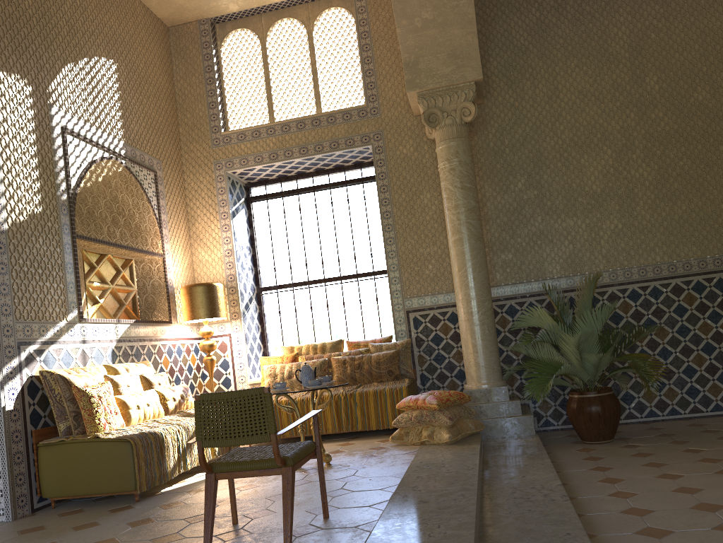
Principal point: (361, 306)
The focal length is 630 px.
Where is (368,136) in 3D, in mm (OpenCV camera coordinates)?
(121, -3049, 11250)

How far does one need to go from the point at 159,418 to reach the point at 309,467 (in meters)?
2.22

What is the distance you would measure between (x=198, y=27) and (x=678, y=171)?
9045 mm

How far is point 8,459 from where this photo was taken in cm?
676

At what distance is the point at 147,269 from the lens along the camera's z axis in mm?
10481

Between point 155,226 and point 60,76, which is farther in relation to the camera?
point 155,226

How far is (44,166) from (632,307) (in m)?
8.99

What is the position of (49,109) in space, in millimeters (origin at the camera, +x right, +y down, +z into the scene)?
(-4122, -2595, 8266)

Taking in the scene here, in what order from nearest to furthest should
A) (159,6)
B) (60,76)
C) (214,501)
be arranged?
1. (214,501)
2. (60,76)
3. (159,6)

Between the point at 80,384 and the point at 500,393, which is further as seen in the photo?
the point at 500,393

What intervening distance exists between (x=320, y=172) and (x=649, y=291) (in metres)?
6.39

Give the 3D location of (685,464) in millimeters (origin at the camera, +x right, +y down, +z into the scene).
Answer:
(3730, 1814, 7203)

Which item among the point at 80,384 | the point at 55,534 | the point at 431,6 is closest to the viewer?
the point at 55,534

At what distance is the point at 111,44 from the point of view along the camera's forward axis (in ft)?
32.8

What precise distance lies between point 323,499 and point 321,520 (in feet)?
0.55

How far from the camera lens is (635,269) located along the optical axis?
1027cm

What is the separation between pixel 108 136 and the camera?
956 centimetres

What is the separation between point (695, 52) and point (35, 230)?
406 inches

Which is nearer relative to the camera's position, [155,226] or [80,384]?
[80,384]

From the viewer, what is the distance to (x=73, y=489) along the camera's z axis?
700 cm

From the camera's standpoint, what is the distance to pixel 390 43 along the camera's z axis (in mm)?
11240

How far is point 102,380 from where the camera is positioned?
7868mm

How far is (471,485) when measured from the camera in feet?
19.4
